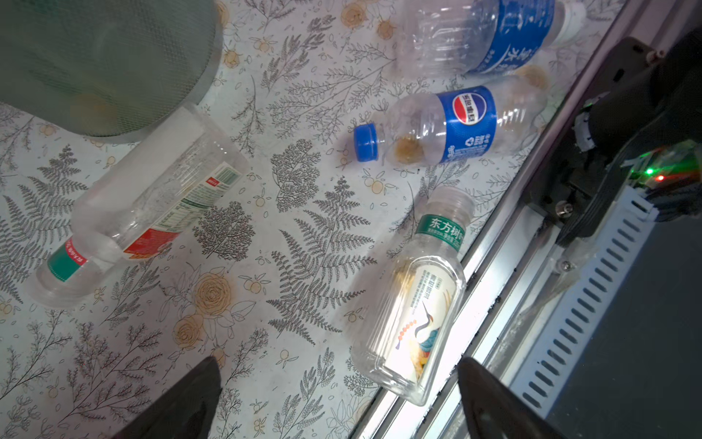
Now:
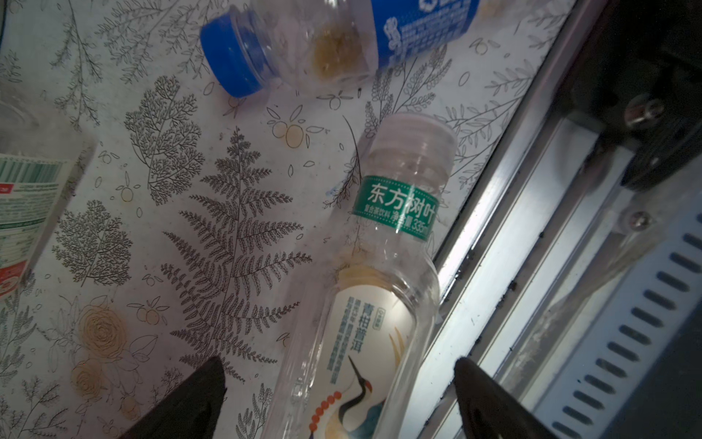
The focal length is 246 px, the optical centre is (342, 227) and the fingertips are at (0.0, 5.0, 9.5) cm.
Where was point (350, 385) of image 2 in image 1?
[422, 317]
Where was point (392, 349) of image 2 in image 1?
[445, 301]
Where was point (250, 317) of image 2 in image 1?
[328, 296]
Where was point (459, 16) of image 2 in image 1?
[480, 150]
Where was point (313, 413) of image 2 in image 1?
[401, 330]
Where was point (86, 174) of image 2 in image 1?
[235, 184]
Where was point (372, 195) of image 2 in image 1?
[432, 224]
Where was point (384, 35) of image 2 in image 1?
[447, 151]
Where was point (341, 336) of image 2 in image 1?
[419, 290]
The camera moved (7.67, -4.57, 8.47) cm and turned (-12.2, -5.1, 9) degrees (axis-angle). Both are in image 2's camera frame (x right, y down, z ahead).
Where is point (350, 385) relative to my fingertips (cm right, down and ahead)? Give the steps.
Same point in image 1: (422, 317)
Lens distortion: small
Corrected for the turn = (422, 317) rotated by (12.2, 5.1, -9) degrees = (452, 249)
Shift in y = 249 - 385 = -136 px
Pixels from centre = 249 - 227 = 22 px
Depth = (focal length · move down - pixels from centre · move ahead) / shift = (246 · (-4.57) - 22 · 8.47) / (-136) = (-1124.22 - 186.34) / (-136) = -1310.56 / (-136) = 9.6 cm
Right of the camera ≈ 0.3 cm
Down from the camera ≈ 5.8 cm
From the fingertips = (right, down, depth) - fingertips = (0.3, 5.8, 9.6) - (0.0, 5.0, 9.5) = (0.3, 0.8, 0.1) cm
Between the fingers? yes
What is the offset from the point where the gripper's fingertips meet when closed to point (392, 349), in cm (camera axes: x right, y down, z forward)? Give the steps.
Same point in image 1: (445, 301)
Lens distortion: small
Corrected for the turn = (445, 301) rotated by (12.2, 5.1, -9) degrees = (474, 230)
Shift in y = 230 - 349 = -119 px
Pixels from centre = 230 - 227 = 3 px
Depth = (focal length · move down - pixels from centre · move ahead) / shift = (246 · (-4.57) - 3 · 8.47) / (-119) = (-1124.22 - 25.41) / (-119) = -1149.63 / (-119) = 9.7 cm
Right of the camera ≈ 2.0 cm
Down from the camera ≈ 4.5 cm
From the fingertips = (right, down, depth) - fingertips = (2.0, 4.5, 9.7) - (0.0, 5.0, 9.5) = (2.0, -0.5, 0.2) cm
Between the fingers? yes
